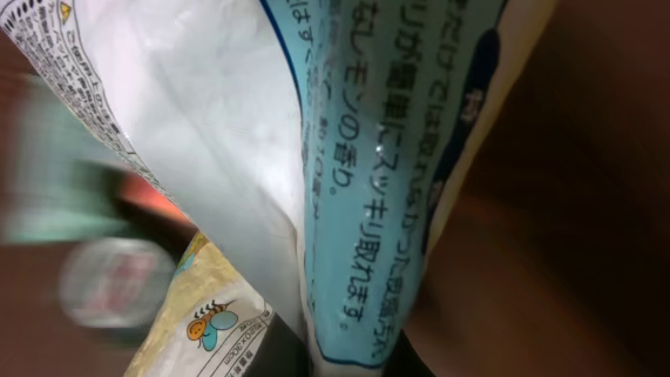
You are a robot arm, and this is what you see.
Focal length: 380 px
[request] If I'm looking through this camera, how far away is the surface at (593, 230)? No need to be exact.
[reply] That's 24 cm.
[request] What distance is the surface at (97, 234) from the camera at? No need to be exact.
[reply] Roughly 26 cm from the viewpoint.
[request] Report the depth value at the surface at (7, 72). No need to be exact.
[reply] 29 cm from the camera.
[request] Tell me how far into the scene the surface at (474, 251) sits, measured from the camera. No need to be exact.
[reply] It's about 24 cm away.
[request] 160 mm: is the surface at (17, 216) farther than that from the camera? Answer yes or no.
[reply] Yes.
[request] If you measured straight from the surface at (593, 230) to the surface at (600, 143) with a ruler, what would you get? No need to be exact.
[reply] They're about 6 cm apart.
